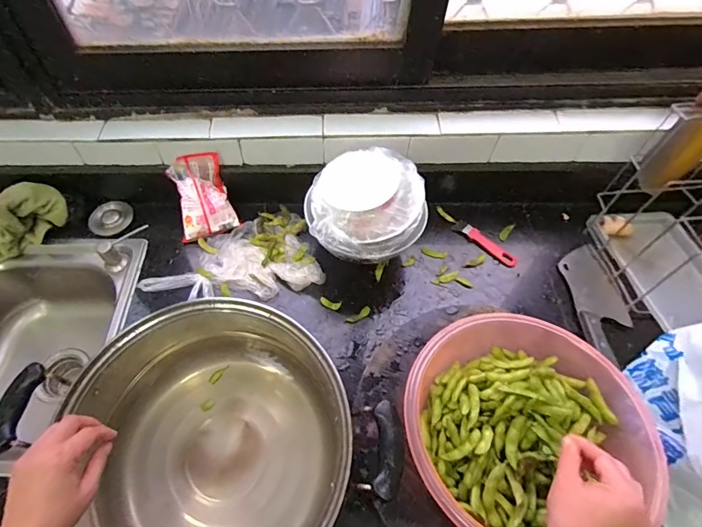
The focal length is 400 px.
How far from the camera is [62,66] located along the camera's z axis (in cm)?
64.9

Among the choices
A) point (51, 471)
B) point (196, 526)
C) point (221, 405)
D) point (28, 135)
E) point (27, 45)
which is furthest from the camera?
point (28, 135)

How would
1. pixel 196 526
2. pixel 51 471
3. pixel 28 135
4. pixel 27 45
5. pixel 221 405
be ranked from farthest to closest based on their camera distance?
pixel 28 135 → pixel 27 45 → pixel 221 405 → pixel 196 526 → pixel 51 471

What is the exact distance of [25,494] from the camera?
0.330 m

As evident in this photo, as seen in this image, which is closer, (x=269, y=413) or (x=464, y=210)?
(x=269, y=413)

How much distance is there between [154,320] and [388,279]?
1.299 feet

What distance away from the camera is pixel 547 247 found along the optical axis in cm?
78.8

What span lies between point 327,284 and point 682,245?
2.036ft

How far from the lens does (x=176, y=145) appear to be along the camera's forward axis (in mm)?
719

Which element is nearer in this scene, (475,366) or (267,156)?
(475,366)

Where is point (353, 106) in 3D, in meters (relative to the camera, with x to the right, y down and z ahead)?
(0.002, -0.283, 0.727)

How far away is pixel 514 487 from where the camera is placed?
479 millimetres

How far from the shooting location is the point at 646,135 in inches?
26.71

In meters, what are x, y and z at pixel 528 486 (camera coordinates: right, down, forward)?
(0.203, 0.258, 0.490)

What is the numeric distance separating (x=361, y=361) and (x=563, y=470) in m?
0.302

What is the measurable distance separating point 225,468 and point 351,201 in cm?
41.1

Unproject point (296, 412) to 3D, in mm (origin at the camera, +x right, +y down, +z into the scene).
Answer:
(-76, 203, 543)

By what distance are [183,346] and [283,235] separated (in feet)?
0.931

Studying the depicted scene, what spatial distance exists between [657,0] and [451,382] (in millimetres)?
769

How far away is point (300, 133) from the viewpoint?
0.704 m

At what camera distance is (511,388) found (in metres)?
0.501

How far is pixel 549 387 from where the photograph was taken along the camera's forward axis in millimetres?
532

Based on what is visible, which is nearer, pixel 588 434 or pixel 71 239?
pixel 588 434
